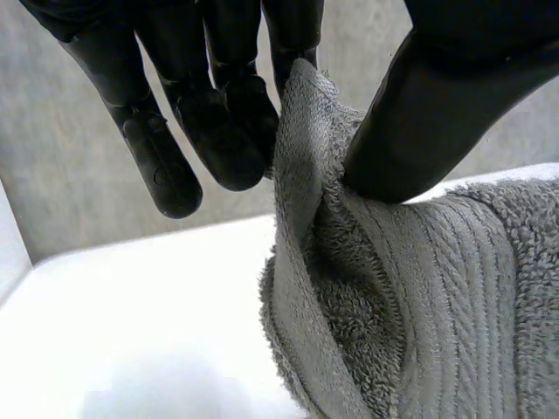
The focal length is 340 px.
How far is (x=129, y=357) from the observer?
34.4cm

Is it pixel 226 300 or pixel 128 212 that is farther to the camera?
pixel 128 212

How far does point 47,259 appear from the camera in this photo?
58.4 cm

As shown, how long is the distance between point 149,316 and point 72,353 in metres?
0.08

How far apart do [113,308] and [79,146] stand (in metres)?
0.29

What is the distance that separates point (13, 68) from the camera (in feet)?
1.66

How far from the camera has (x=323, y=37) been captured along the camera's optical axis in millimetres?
625

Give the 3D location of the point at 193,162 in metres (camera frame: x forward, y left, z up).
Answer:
(0.624, 0.158, 0.091)

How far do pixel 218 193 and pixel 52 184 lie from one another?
277 millimetres

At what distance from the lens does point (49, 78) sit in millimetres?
522

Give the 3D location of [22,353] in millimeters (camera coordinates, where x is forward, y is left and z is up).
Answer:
(366, 278, -153)

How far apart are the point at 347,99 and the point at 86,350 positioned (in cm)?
59.1

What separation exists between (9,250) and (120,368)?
1.097 ft

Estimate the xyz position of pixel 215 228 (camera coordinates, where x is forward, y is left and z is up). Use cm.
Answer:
(65.2, 12.4, -3.0)

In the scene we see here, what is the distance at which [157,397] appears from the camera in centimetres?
29.6

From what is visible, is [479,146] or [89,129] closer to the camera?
[89,129]

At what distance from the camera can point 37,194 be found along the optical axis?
565 millimetres

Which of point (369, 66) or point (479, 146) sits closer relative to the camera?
point (369, 66)

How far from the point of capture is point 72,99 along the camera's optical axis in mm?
540

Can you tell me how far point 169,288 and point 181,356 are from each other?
0.455 feet

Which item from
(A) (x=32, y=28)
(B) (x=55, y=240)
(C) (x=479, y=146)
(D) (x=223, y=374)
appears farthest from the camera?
(C) (x=479, y=146)

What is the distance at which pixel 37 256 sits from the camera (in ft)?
1.91

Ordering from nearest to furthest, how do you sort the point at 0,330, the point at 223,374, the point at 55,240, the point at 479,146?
the point at 223,374
the point at 0,330
the point at 55,240
the point at 479,146
